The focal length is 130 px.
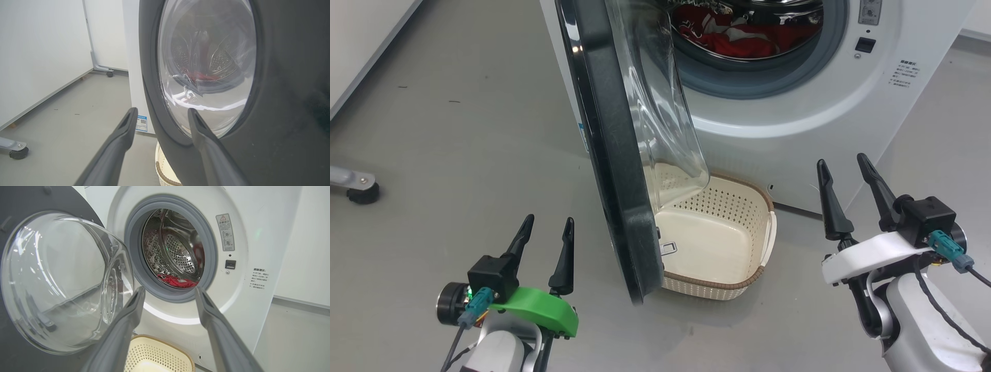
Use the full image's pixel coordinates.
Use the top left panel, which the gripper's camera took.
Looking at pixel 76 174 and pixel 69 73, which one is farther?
pixel 69 73

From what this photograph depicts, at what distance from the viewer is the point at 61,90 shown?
91.2 centimetres

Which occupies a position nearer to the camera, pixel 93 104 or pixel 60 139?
pixel 60 139

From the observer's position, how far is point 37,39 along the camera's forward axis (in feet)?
2.090

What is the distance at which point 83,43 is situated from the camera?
3.054 feet

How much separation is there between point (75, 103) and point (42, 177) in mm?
461

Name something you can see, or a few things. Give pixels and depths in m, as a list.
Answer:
- white wall panel (39,64): 0.673 m

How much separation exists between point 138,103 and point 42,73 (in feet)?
2.124

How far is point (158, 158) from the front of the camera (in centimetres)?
39.0

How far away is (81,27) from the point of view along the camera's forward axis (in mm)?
870

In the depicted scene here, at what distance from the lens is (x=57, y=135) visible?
595 mm

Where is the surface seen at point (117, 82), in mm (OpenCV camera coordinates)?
(-393, -64, 1038)

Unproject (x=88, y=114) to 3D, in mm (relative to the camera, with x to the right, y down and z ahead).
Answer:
(-447, 141, 732)

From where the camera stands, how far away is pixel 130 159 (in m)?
0.525

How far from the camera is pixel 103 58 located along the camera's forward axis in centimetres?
104.9

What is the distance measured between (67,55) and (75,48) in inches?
3.27

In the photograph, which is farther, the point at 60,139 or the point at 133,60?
the point at 60,139

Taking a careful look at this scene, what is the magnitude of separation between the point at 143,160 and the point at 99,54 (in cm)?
90.3
